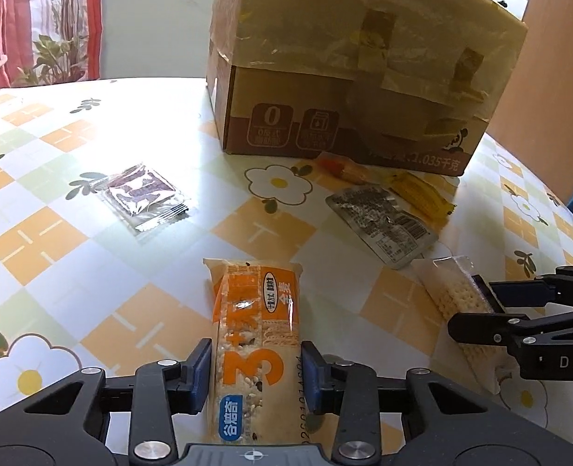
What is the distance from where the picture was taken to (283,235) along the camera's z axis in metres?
0.253

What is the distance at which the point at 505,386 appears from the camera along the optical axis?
18.8cm

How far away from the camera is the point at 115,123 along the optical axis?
0.327 metres

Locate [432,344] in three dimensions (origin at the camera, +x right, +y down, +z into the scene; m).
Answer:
(0.097, 0.071, 0.206)

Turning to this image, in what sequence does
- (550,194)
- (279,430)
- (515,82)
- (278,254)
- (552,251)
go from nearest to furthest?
(279,430), (278,254), (552,251), (550,194), (515,82)

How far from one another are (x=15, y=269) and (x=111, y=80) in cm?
34.8

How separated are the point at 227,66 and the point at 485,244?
11.57 inches

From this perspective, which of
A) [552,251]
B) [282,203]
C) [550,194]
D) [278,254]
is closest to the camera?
[278,254]

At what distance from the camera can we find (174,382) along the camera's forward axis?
0.306 feet

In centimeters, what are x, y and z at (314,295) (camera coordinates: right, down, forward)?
(1.8, 3.9, 22.0)

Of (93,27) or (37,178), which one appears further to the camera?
(93,27)

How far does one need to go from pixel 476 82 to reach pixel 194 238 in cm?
31.0

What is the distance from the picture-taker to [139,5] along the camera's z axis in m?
1.228

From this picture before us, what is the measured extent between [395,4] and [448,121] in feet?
0.465

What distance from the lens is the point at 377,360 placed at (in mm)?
190

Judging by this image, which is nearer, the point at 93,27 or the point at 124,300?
the point at 124,300

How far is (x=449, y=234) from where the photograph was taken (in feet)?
1.001

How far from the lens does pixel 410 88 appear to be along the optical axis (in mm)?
284

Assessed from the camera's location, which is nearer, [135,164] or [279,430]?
[279,430]

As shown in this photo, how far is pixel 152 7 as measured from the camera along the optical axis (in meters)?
1.256

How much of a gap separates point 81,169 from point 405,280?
0.281 meters

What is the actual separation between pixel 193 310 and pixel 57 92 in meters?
0.390

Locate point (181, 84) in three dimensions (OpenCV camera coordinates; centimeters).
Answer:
(-13.9, -20.6, 43.1)
